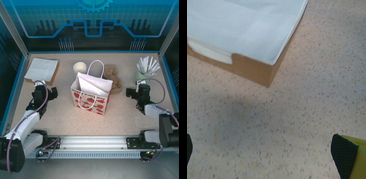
Measured against the claw, the napkin box at 233,34 lies left.
Counting only the direction the gripper points, the napkin box at 233,34 is ahead of the jaw tips by 16 centimeters.
